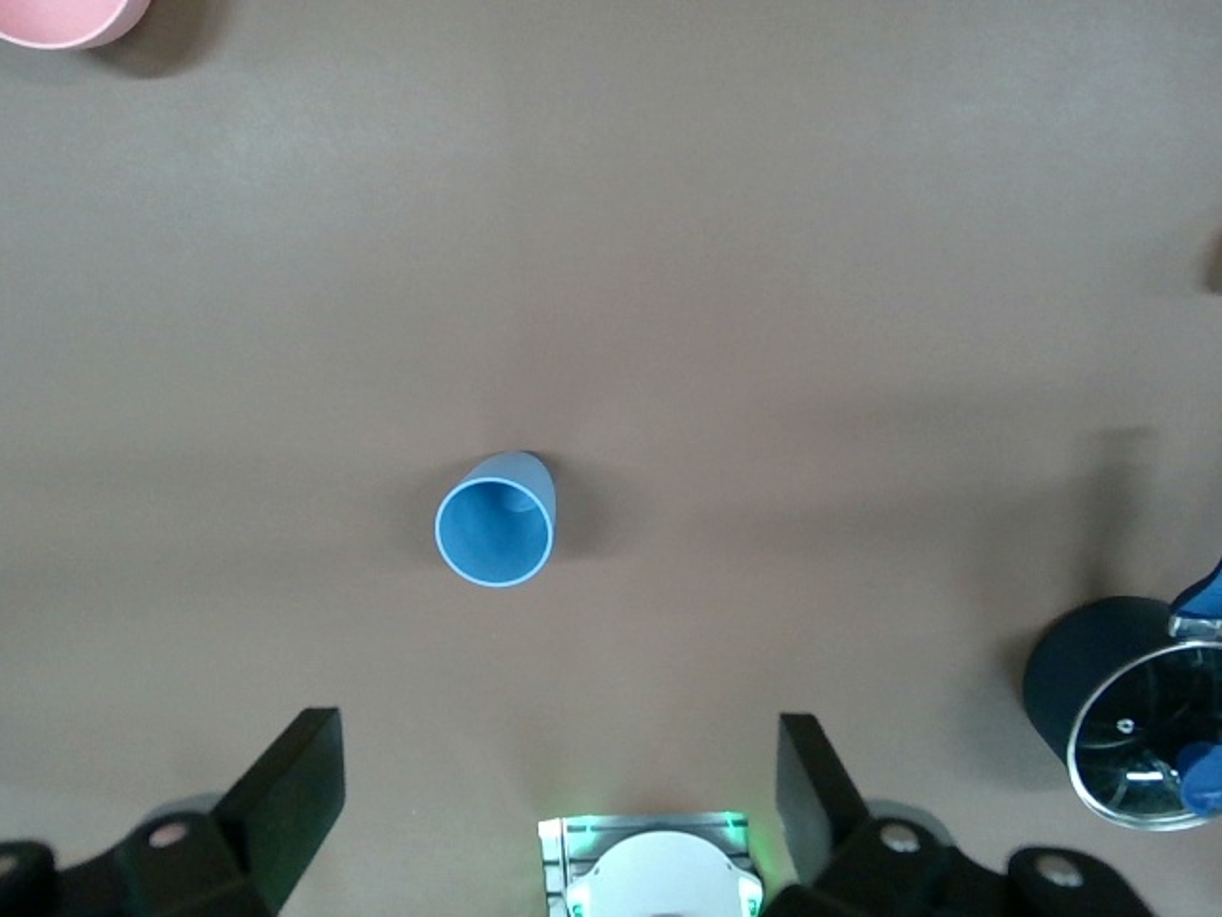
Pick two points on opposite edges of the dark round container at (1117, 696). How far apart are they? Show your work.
Actual span ~ 17.9 cm
Edges: (1122, 598), (1122, 824)
Apparent span = 824 - 598 = 226 px
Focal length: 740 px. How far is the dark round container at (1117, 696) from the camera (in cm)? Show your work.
Distance = focal length * actual span / apparent span = 740 * 17.9 / 226 = 58.6 cm
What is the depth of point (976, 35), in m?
0.493
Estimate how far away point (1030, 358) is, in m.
0.559
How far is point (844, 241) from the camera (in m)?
0.535
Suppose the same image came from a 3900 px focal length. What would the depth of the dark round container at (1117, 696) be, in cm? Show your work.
Distance = focal length * actual span / apparent span = 3900 * 17.9 / 226 = 308.9 cm
